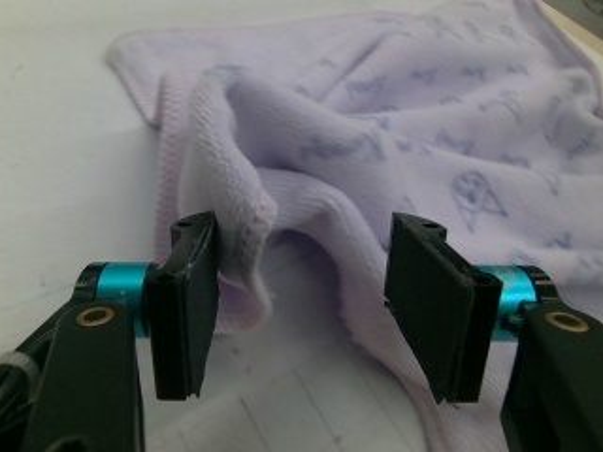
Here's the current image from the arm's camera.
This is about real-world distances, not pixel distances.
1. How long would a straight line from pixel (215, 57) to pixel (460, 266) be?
My estimate is 0.183 meters.
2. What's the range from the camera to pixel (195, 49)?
Approximately 0.216 meters.
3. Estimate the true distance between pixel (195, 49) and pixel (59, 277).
Best guess: 0.145 meters.
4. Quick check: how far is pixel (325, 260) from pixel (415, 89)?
About 0.102 meters.
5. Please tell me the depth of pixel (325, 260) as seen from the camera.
It's about 0.161 meters away.
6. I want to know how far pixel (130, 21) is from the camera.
Roughly 0.218 meters.
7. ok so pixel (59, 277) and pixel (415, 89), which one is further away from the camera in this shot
Pixel (415, 89) is deeper.
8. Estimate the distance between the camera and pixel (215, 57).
About 0.213 meters.
